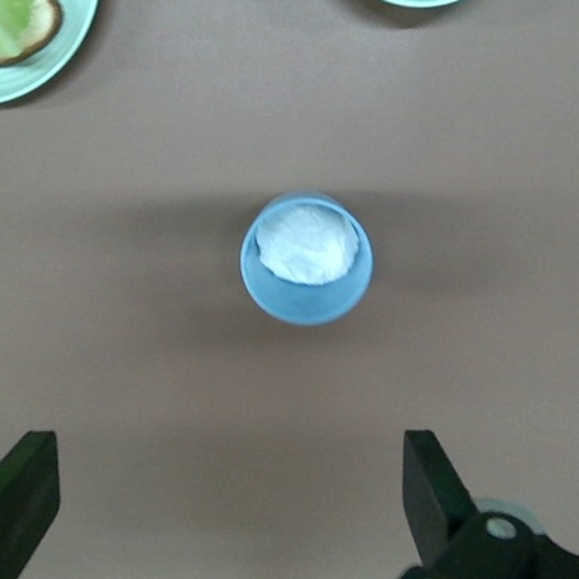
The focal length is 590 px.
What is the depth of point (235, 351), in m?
0.477
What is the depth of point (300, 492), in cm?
50.3
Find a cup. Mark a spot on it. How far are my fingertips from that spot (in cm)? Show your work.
Where the fingertips would meet: pixel (232, 444), depth ≈ 16.4 cm
Cup: pixel (286, 300), depth ≈ 39.4 cm
Forward = object depth − fingertip depth = 39.4 − 16.4 = 23.0 cm
Right of the fingertips ≈ 2.2 cm
Down from the fingertips ≈ -1.0 cm
Distance = √(forward² + right² + down²) = √(23.0² + 2.2² + (-1.0)²) = 23.1 cm
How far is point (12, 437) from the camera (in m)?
0.499
